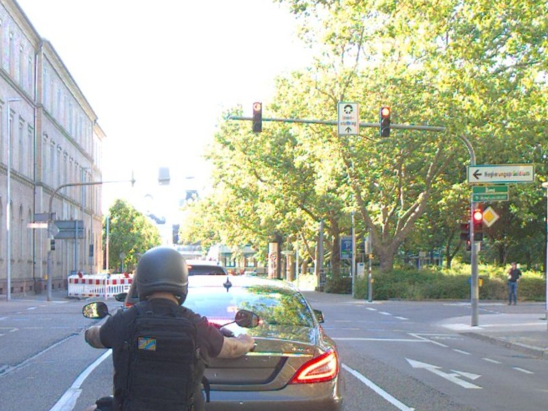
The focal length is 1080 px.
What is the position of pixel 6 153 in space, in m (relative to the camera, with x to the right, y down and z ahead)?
(-12.69, -2.35, 50.79)

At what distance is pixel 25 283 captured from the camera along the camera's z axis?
55934 millimetres

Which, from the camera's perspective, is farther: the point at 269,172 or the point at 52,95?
the point at 269,172

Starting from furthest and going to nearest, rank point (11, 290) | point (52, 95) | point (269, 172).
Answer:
1. point (269, 172)
2. point (52, 95)
3. point (11, 290)

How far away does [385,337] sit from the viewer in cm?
2505

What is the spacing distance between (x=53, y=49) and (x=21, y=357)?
45.6 meters

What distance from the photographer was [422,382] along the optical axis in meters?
15.0

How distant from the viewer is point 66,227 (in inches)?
2522

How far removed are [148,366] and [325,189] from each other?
180ft

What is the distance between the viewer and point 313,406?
788 cm

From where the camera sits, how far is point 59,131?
68.6m

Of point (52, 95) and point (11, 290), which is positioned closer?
point (11, 290)

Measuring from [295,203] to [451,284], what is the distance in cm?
2475

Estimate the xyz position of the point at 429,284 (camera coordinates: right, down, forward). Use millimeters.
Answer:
(7668, 3749, 53768)

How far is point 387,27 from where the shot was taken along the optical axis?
79.0ft

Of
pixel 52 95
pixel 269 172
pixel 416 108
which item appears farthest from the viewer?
pixel 269 172

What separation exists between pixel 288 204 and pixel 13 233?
28844 millimetres

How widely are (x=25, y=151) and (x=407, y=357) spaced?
40838 millimetres

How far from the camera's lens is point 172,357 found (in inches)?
189

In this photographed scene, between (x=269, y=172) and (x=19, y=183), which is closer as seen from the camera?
(x=19, y=183)

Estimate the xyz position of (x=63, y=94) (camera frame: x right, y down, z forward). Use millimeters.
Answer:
(-13888, -6989, 71136)

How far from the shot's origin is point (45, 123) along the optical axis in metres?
62.3

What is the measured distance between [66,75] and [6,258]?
71.5ft
